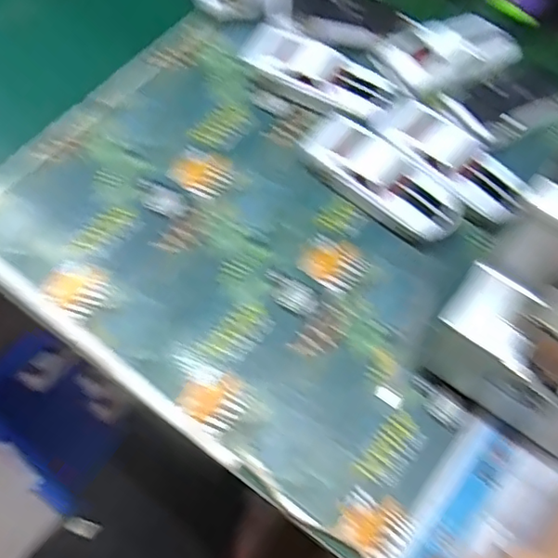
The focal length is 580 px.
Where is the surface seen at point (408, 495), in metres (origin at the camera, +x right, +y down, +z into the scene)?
(0.088, 0.148, 0.385)

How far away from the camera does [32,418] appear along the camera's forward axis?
43.88 inches

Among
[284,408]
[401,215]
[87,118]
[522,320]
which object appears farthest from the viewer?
[87,118]

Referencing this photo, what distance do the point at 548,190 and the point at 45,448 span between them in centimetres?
106.0

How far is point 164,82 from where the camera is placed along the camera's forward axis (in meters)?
0.56

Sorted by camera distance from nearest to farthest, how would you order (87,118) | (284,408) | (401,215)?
(284,408) < (401,215) < (87,118)

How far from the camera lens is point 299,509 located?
1.245ft

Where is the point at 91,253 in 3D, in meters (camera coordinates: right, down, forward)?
(-0.150, -0.020, 0.470)

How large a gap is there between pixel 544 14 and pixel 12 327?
3.297 feet

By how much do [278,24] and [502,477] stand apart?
42.8 centimetres

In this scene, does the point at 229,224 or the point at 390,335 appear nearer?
the point at 390,335

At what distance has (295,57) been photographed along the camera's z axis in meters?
0.52

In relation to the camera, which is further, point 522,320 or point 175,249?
point 175,249

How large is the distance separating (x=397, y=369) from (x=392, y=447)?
5.7 cm

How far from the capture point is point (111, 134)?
52.8cm

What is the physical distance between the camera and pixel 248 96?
54.0 cm

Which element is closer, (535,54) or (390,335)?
(390,335)

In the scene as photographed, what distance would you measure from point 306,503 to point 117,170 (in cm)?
31.5

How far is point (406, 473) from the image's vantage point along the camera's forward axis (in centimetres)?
39.0

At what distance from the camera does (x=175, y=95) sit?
553 millimetres

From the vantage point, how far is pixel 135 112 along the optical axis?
542mm

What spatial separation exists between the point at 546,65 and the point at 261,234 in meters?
0.32

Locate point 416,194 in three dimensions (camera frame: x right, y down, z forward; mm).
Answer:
(111, -68, 464)
